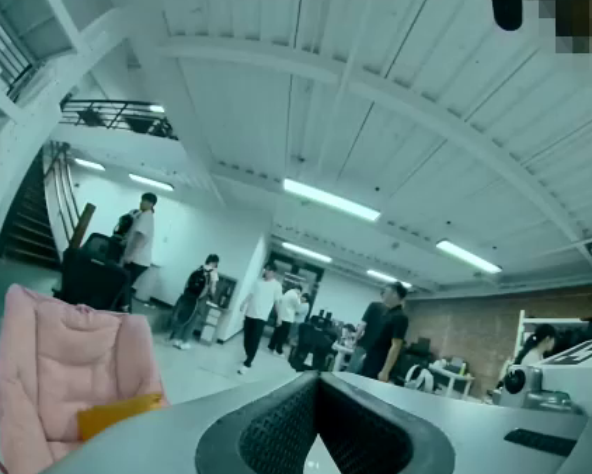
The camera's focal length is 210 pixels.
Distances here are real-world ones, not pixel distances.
Between pixel (185, 185) and pixel (241, 375), the distance is 4.25 metres.
The range from the camera to pixel (145, 275) is 3.73 metres.
Of the two, pixel (133, 167) and pixel (241, 375), the one nearest the camera is pixel (241, 375).
Of the two, pixel (185, 185) and pixel (491, 355), the farther is pixel (185, 185).
The Euclidean distance from pixel (145, 275) to pixel (251, 117) measures 3.54 metres.
